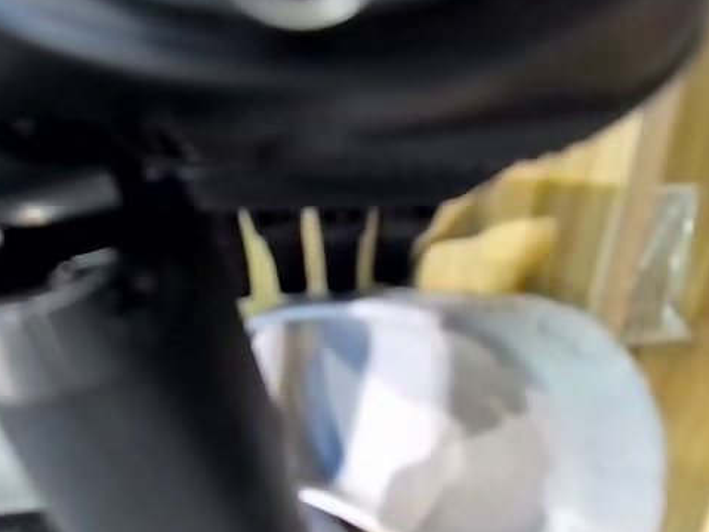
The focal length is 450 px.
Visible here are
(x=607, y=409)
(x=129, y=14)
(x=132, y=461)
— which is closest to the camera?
(x=129, y=14)

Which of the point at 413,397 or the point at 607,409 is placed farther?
the point at 413,397

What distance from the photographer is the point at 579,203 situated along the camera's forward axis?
13.3 cm

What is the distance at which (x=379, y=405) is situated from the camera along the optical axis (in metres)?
0.162

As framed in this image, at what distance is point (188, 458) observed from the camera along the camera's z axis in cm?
6.9

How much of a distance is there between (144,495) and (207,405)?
17mm

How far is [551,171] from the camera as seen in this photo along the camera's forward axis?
13.9 centimetres

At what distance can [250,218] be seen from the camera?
0.120 meters

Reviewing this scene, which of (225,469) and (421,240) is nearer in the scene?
(225,469)

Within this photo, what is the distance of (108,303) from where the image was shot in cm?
5.9

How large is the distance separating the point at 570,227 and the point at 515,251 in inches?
0.71

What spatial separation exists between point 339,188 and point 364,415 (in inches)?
4.66

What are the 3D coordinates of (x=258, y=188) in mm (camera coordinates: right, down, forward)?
(-15, -12, 70)

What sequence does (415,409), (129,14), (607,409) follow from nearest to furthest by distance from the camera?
(129,14) → (607,409) → (415,409)

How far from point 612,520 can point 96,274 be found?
127 mm

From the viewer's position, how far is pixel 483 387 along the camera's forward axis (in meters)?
0.132

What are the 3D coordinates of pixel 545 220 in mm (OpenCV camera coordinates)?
(58, -14, 140)

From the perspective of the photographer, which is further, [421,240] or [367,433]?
[367,433]

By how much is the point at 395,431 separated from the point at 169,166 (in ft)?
0.412

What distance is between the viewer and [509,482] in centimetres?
12.5

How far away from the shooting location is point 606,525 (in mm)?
109

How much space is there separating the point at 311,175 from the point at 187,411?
41 mm

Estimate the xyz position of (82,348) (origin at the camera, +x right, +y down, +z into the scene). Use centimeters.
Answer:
(-3.7, 1.1, 5.8)
